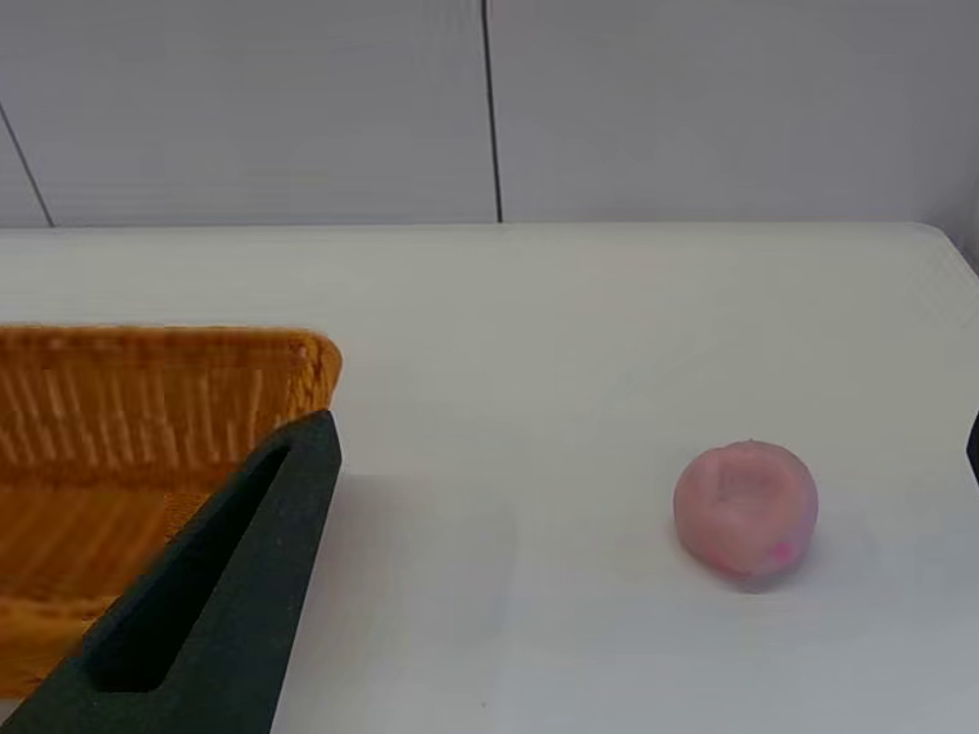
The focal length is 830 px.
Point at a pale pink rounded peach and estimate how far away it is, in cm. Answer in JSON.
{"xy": [743, 498], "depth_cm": 34.0}
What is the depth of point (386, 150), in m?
0.625
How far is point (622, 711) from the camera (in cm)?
29.5
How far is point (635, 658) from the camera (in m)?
0.313
